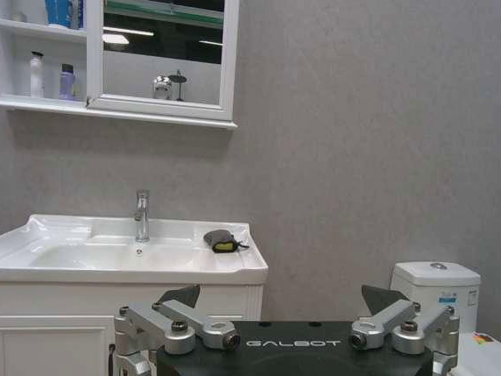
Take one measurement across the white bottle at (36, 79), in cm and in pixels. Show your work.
Real size ≈ 15.0 cm
Edge pixels: (36, 52), (36, 96)
Size in the image = 96 - 52 = 44 px
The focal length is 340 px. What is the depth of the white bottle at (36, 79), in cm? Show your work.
Distance from the camera = focal length × real size / size in the image = 340 × 15.0 / 44 = 115.9 cm
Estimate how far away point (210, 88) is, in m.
1.20
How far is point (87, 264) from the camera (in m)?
1.17
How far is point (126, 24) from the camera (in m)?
1.12
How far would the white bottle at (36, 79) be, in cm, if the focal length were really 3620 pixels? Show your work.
Distance from the camera = focal length × real size / size in the image = 3620 × 15.0 / 44 = 1234.1 cm
